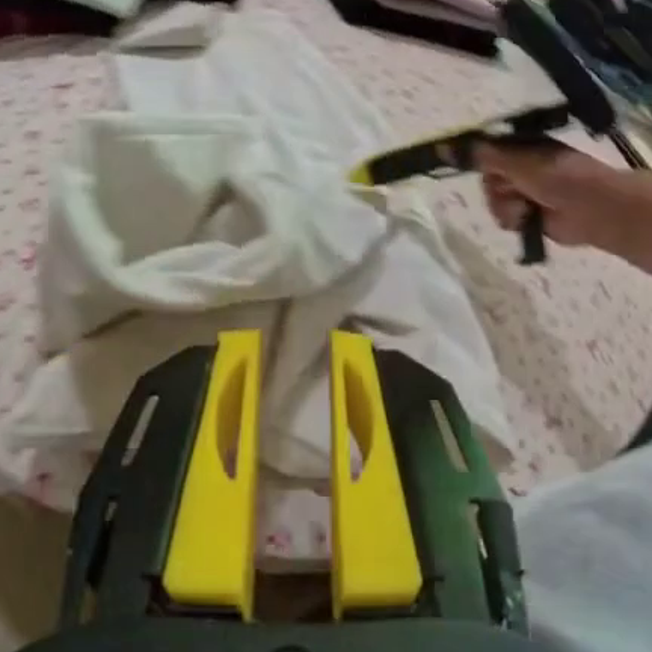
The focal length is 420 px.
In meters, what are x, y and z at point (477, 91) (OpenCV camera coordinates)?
(0.246, -0.371, 0.597)

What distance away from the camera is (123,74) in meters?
0.377

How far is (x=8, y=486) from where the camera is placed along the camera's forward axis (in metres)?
0.183

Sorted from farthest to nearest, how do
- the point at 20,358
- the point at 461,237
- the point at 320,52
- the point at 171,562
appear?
1. the point at 320,52
2. the point at 461,237
3. the point at 20,358
4. the point at 171,562

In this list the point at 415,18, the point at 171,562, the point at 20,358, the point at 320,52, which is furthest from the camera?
the point at 415,18

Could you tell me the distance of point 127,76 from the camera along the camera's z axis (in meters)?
0.376

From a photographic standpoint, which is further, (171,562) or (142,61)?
(142,61)

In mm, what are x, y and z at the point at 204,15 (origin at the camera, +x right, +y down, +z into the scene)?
(-142, -381, 426)

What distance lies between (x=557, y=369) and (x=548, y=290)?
0.287ft

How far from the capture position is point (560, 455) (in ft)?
0.994

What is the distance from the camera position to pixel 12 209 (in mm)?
262

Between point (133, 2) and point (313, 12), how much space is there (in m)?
0.316

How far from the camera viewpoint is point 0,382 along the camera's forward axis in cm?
20.6

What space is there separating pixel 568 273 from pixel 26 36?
2.310 ft

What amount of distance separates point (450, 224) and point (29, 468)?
0.386 meters

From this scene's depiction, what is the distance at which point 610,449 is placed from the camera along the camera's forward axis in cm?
32.4

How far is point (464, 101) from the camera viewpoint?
557mm

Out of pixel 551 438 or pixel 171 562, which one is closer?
pixel 171 562

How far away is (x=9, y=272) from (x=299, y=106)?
0.327m

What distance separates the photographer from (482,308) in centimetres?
34.8

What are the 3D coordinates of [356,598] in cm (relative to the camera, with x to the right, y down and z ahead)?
(0.6, 4.4, 6.0)

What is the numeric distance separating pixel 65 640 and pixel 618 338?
50.1 cm
